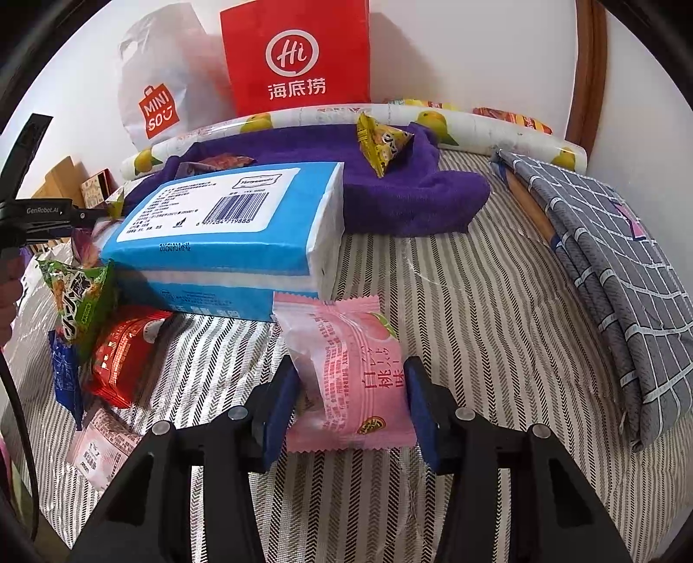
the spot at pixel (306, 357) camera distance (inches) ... 4.0
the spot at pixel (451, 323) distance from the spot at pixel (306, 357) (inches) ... 3.3
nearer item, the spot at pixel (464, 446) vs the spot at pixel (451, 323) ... spot at pixel (464, 446)
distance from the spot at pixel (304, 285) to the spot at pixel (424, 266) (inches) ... 3.6
